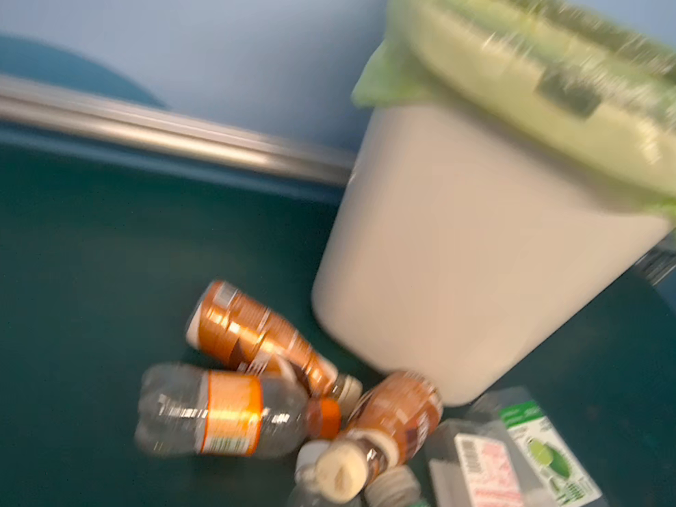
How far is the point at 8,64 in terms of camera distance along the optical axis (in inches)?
17.62

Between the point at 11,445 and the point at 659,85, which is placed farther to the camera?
the point at 659,85

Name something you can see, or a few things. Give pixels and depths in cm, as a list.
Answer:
- orange-labelled bottle [219,413]: 31.5 cm

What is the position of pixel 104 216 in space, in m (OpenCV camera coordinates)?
(-0.254, -0.036, 0.475)

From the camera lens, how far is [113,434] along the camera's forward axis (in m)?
0.330

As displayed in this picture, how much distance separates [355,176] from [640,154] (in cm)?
19.1

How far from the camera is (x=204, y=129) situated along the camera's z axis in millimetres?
506

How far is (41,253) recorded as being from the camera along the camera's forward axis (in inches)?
16.34

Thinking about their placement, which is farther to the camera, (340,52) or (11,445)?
(340,52)

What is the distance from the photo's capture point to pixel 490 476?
381 mm

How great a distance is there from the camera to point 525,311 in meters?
0.363

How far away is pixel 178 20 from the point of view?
1.511 ft

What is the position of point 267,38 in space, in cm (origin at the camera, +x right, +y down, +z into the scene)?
(-7.8, -21.1, 49.3)

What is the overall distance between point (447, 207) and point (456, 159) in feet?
0.114

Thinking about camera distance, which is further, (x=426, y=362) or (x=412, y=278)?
(x=426, y=362)

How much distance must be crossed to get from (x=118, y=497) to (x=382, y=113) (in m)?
0.318

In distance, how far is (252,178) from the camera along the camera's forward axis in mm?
603

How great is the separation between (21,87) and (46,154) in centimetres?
8.9
